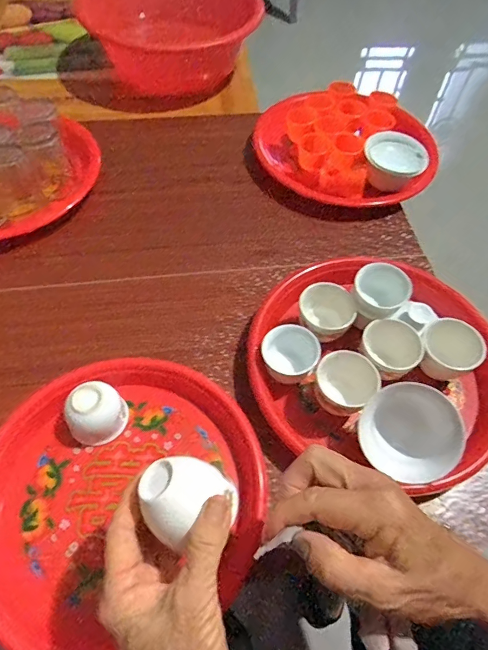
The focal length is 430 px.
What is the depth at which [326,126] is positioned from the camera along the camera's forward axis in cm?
56.4

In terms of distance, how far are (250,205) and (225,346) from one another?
205 millimetres

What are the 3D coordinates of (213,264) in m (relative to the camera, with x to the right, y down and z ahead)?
(-0.036, -0.074, 0.522)

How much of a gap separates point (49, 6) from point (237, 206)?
2.377 feet

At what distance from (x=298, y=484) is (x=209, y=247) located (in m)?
0.33

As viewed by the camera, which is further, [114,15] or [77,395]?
[114,15]

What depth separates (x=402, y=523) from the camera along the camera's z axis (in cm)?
23.2

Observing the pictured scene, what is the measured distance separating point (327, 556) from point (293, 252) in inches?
14.47

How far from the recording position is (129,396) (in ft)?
1.39

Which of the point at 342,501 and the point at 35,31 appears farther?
the point at 35,31

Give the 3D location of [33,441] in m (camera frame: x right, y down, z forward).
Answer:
(-0.192, 0.106, 0.393)

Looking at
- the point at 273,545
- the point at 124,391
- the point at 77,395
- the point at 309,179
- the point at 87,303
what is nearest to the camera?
the point at 273,545

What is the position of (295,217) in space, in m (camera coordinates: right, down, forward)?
(0.066, -0.140, 0.560)

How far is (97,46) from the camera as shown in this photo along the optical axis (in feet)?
2.56

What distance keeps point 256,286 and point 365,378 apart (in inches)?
6.72

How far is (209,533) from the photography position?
0.810ft

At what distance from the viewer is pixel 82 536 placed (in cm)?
35.7

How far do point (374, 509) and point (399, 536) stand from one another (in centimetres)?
1.7

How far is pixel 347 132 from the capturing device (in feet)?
1.83

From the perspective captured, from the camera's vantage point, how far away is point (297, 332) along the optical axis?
0.43 meters

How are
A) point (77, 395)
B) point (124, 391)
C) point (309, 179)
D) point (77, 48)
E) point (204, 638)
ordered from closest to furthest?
point (204, 638)
point (77, 395)
point (124, 391)
point (309, 179)
point (77, 48)

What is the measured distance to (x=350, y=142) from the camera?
54.6 cm

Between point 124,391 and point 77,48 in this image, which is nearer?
point 124,391
